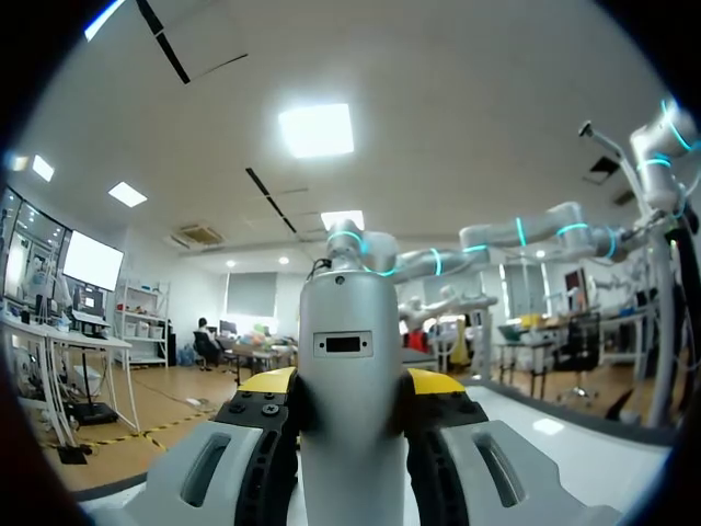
The spot at pixel (245, 102) — depth? Report lengths in centimeters. about 138 cm
Would the spot at pixel (262, 130) be farther from the viewpoint than the spot at pixel (210, 293)? no
If I'm looking through this camera, how far away is the spot at pixel (245, 224)? Report lengths in centimeters. about 345 cm
I'd like the distance from the camera to the spot at pixel (289, 267). Report lengths in centimeters. about 521 cm
What's the camera's distance to the spot at pixel (421, 79)? Report lengths in centimeters. about 128 cm
